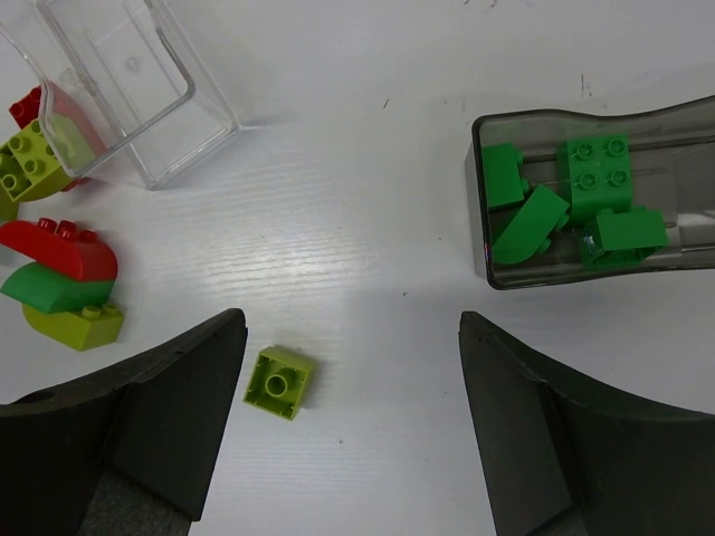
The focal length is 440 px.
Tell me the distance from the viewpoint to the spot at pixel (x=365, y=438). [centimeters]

~27.0 centimeters.

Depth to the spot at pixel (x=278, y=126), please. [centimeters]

~27.5 centimeters.

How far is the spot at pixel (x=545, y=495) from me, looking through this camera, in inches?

~3.1 inches.

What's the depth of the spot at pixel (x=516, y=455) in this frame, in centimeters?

~9.3 centimeters.

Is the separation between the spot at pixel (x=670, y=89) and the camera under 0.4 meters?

Yes.

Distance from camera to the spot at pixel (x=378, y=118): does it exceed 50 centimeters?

No.

